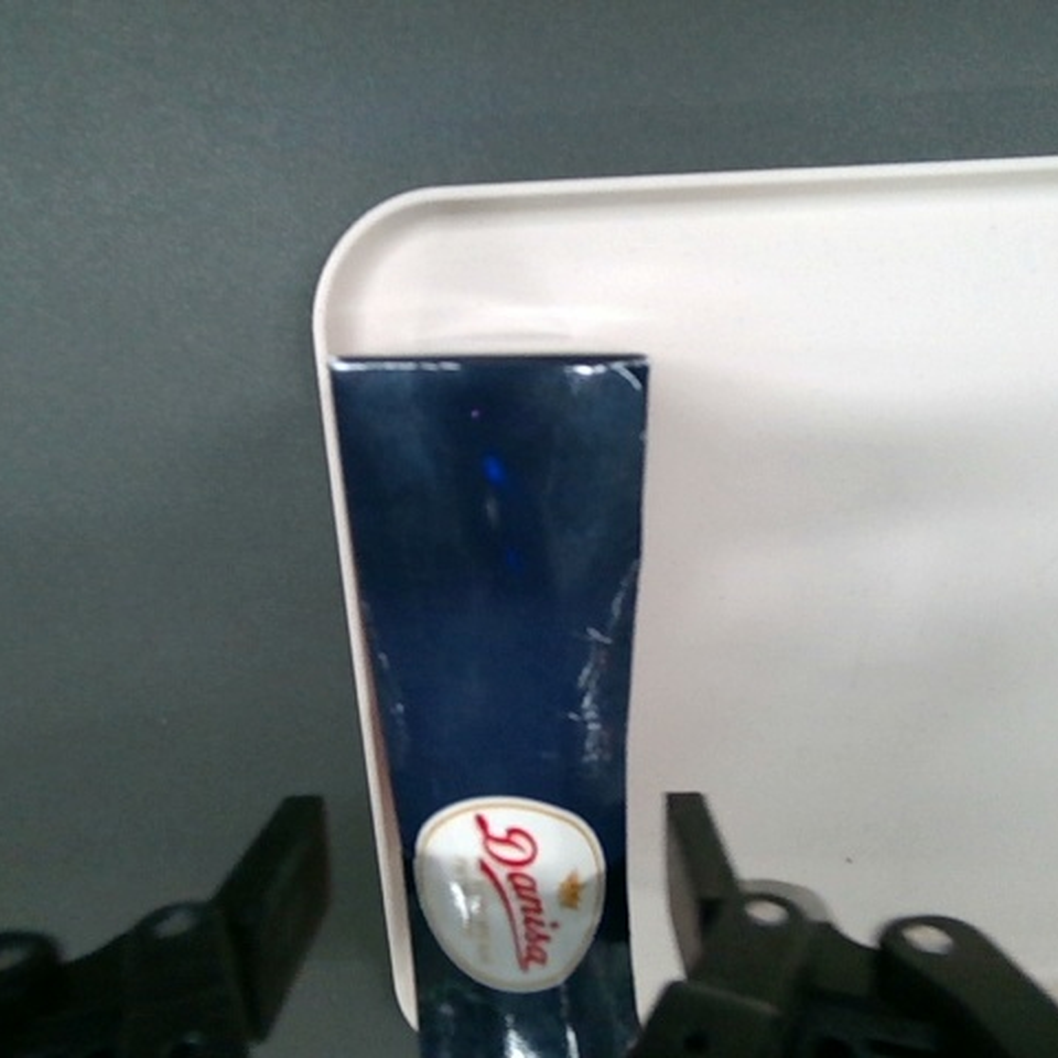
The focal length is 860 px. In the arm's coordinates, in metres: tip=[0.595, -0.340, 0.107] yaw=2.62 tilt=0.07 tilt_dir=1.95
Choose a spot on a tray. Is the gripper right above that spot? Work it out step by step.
Tray: at (937, 554)
Spot straight below the gripper: (484, 814)
Gap right in the image ≈ 0.117 m
Gap up in the image ≈ 0.035 m
Image right, in the arm's axes = (cos(yaw), sin(yaw)) = (cos(2.62), sin(2.62)) = (-0.867, 0.498)
Image up, in the arm's axes = (-sin(yaw), cos(yaw)) = (-0.498, -0.867)
Move = gap right * image right + gap up * image up = 0.117 * (-0.867, 0.498) + 0.035 * (-0.498, -0.867) = (-0.119, 0.028) m
Goal = tip + move = (0.595, -0.340) + (-0.119, 0.028) = (0.476, -0.312) m
Length of the move = sqrt((-0.119)^2 + 0.028^2) = 0.122 m
Lined up (within 0.02 m)? 0.122 >= 0.02, so no
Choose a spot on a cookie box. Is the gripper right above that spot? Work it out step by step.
Cookie box: at (490, 728)
Spot straight below the gripper: (484, 814)
Gap right in the image ≈ 0.002 m
Gap up in the image ≈ 0.019 m
Image right, in the arm's axes = (cos(yaw), sin(yaw)) = (cos(2.62), sin(2.62)) = (-0.867, 0.498)
Image up, in the arm's axes = (-sin(yaw), cos(yaw)) = (-0.498, -0.867)
Move = gap right * image right + gap up * image up = 0.002 * (-0.867, 0.498) + 0.019 * (-0.498, -0.867) = (-0.011, -0.015) m
Goal = tip + move = (0.595, -0.340) + (-0.011, -0.015) = (0.584, -0.355) m
Length of the move = sqrt((-0.011)^2 + (-0.015)^2) = 0.019 m
Lined up (within 0.02 m)? 0.019 < 0.02, so yes
